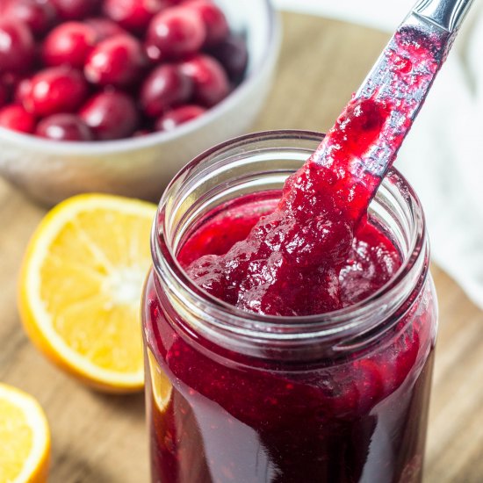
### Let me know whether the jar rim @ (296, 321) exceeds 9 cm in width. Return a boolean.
false

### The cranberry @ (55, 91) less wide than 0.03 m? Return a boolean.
true

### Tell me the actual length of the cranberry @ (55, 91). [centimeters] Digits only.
2.2

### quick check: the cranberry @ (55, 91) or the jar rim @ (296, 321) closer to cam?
jar rim

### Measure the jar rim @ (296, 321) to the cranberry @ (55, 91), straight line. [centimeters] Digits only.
20.0

